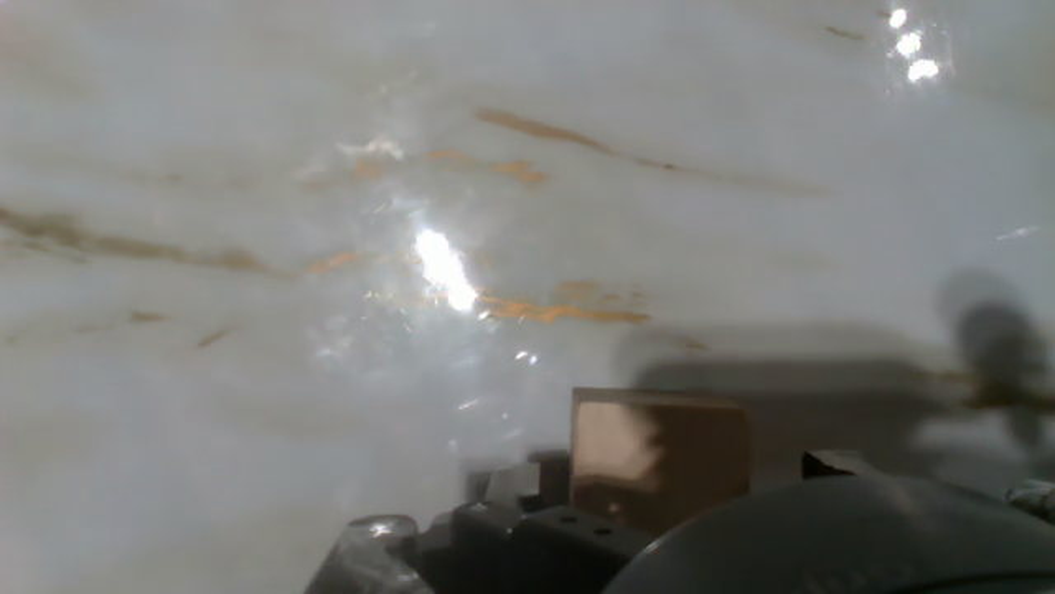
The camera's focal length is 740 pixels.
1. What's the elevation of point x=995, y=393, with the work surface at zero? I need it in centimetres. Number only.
0.0
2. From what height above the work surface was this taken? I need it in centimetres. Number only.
25.7
